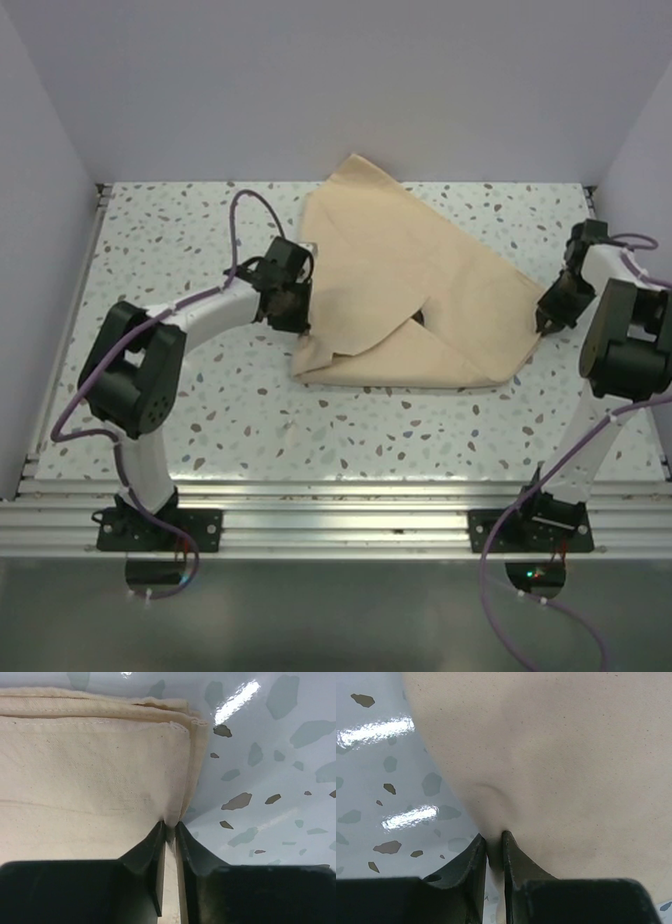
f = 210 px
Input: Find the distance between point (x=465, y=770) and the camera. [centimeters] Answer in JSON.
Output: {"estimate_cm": 14.2}
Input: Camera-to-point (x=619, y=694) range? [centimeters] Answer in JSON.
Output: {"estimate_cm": 13.9}
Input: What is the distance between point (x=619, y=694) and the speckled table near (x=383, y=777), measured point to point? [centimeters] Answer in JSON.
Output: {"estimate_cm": 17.6}
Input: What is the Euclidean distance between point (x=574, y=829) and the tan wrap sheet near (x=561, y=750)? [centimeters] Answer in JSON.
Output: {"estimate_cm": 6.3}
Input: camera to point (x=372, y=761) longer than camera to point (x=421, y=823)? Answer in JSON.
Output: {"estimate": false}
